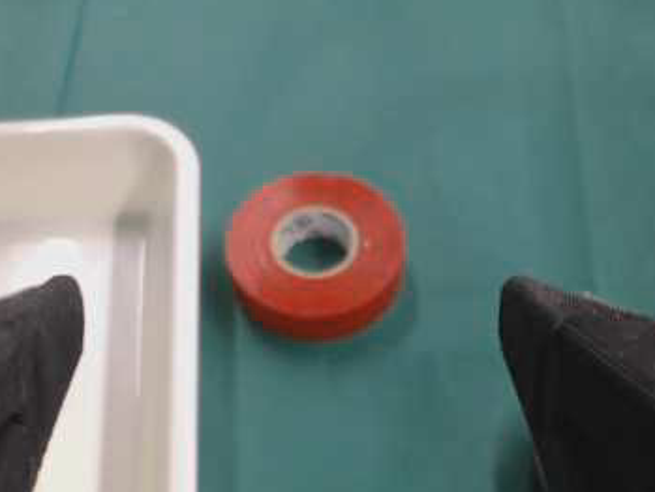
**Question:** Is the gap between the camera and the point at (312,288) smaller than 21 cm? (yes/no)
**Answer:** no

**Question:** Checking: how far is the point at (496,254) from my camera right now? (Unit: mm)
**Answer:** 512 mm

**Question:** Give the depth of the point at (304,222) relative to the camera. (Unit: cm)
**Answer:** 50.9 cm

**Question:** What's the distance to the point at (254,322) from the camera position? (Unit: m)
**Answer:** 0.495 m

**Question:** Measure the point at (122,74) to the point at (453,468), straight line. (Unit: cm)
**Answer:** 25.2 cm

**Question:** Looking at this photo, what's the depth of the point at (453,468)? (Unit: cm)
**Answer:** 45.6 cm

